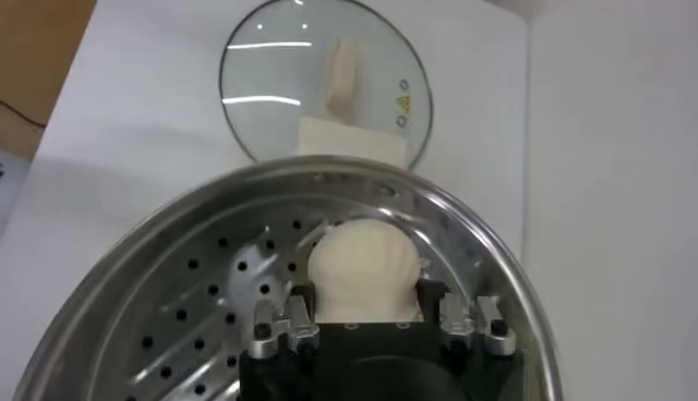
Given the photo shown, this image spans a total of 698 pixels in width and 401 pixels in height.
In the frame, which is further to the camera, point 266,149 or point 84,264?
point 266,149

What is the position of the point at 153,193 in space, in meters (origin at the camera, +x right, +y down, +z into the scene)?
(-0.217, -0.015, 0.390)

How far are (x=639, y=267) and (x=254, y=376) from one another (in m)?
0.429

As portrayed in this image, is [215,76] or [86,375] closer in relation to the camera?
[86,375]

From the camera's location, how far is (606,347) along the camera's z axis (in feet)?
1.312

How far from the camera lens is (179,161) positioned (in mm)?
404

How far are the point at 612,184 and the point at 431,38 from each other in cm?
32.0

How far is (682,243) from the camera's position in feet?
1.157

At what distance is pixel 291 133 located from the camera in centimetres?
44.7

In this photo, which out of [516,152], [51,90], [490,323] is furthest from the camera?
[51,90]

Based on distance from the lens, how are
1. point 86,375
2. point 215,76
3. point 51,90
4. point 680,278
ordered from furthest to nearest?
point 51,90 > point 215,76 > point 680,278 > point 86,375

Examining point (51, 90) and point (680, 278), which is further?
point (51, 90)

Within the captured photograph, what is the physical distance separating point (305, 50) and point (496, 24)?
1.098 feet

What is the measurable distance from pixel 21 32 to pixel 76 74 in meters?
1.008

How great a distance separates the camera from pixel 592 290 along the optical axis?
1.408 ft

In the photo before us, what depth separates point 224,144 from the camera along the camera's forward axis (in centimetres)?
42.2

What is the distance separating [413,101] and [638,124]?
0.269 m

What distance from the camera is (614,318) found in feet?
1.311

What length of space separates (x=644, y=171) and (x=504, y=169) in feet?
0.549

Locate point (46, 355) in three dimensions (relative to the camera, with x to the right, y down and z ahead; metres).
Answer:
(-0.137, 0.067, 0.159)

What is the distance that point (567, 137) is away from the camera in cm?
50.8

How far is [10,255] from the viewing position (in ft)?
1.123

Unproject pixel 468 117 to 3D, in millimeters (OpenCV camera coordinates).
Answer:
(174, -135, 535)
